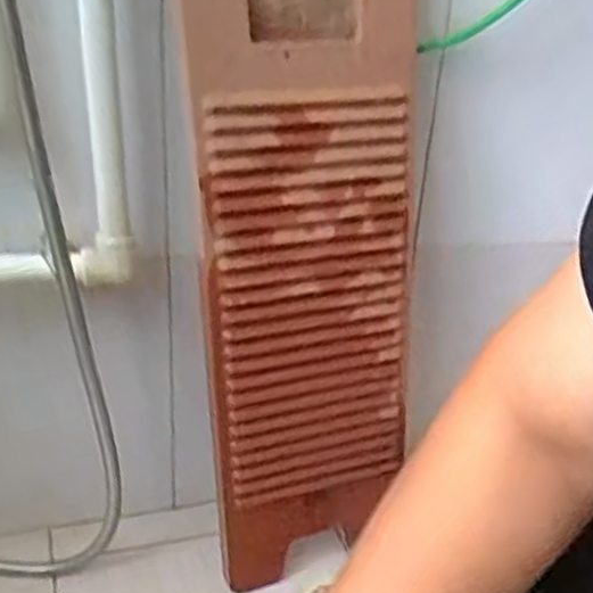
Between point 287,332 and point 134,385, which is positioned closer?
point 287,332

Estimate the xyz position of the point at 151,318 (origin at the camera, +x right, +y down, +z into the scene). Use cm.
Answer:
(-14.3, 2.6, 86.4)

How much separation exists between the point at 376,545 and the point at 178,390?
552 mm

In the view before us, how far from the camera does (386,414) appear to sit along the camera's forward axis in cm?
82.3

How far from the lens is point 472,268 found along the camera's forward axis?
886 millimetres

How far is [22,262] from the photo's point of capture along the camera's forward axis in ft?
2.447

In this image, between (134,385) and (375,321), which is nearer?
(375,321)

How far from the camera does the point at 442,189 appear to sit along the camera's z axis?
0.841 meters

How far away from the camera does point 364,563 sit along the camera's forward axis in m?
0.394

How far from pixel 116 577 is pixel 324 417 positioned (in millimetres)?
280

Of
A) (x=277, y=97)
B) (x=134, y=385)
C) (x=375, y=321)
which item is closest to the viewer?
(x=277, y=97)

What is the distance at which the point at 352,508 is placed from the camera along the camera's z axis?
84.8 cm

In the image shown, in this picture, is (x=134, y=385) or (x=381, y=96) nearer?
(x=381, y=96)

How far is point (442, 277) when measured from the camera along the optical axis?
87.9 centimetres

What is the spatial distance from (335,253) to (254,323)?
3.74 inches

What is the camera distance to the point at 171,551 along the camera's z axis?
2.923 ft

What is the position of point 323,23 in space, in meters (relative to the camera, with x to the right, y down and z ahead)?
(0.025, -0.213, 0.707)

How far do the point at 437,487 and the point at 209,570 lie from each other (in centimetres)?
54.8

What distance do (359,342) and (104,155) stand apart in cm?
30.9

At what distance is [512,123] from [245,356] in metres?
0.351

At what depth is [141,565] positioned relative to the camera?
34.29 inches

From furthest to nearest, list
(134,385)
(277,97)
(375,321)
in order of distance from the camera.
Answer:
(134,385) → (375,321) → (277,97)

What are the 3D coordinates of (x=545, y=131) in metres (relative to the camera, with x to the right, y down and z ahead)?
(0.252, -0.162, 0.853)
